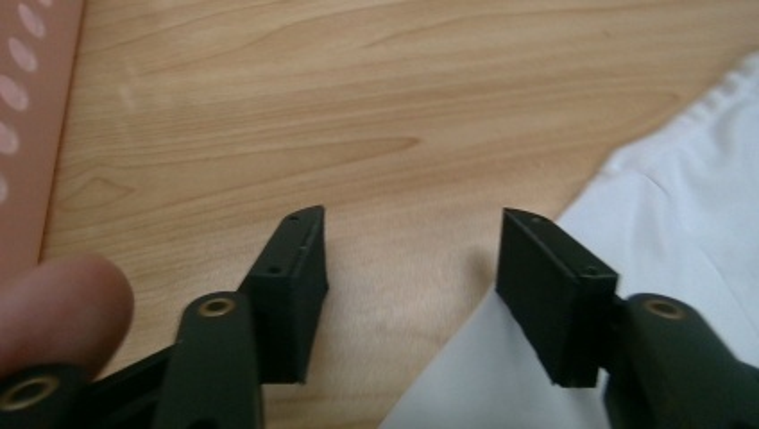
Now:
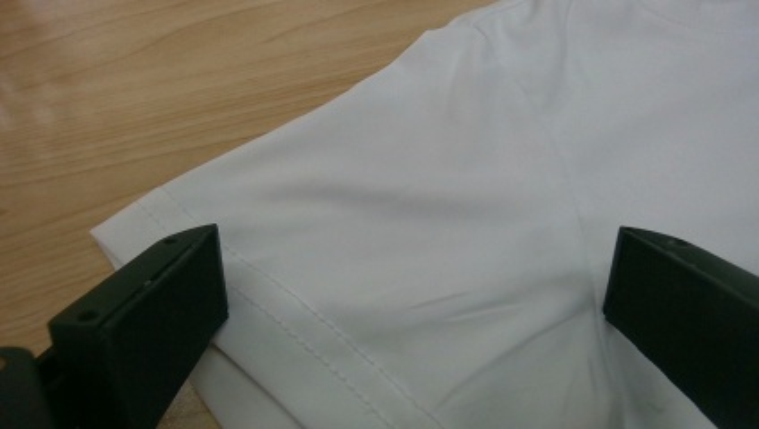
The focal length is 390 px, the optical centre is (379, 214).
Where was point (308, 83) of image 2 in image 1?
[407, 93]
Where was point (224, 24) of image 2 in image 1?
[328, 24]
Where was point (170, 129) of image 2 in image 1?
[276, 127]
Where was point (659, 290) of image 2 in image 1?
on the gripper
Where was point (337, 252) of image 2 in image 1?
[428, 267]
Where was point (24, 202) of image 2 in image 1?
[148, 184]
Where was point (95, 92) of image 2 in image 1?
[209, 82]
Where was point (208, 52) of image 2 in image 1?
[312, 52]
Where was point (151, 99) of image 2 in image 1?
[259, 94]
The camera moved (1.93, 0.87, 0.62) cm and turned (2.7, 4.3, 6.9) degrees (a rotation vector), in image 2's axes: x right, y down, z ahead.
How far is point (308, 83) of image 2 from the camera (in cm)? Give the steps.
Match in image 1: (407, 93)
Lens distortion: small
Without the rotation = (407, 93) rotated by (-2.7, -4.3, -6.9) degrees = (364, 112)
Parallax in x = 364 - 308 = 56 px
Pixels from centre = 364 - 379 = -15 px
Depth = (focal length × move right - pixels from centre × move ahead) / parallax = (390 × 1.93 - (-15) × 0.62) / 56 = (752.7 - (-9.3)) / 56 = 762 / 56 = 13.6 cm
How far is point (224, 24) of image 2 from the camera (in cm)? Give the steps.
Match in image 1: (328, 24)
Lens distortion: small
Without the rotation = (328, 24) rotated by (-2.7, -4.3, -6.9) degrees = (278, 53)
Parallax in x = 278 - 224 = 54 px
Pixels from centre = 278 - 379 = -101 px
Depth = (focal length × move right - pixels from centre × move ahead) / parallax = (390 × 1.93 - (-101) × 0.62) / 54 = (752.7 - (-62.62)) / 54 = 815.32 / 54 = 15.1 cm
